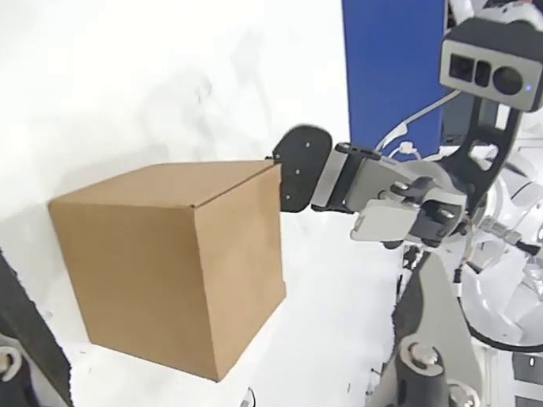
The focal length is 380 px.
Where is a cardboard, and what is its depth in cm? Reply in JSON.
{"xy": [172, 254], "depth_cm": 15.0}
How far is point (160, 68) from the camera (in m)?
0.228
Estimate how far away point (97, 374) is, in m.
0.208
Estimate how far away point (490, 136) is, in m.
0.259
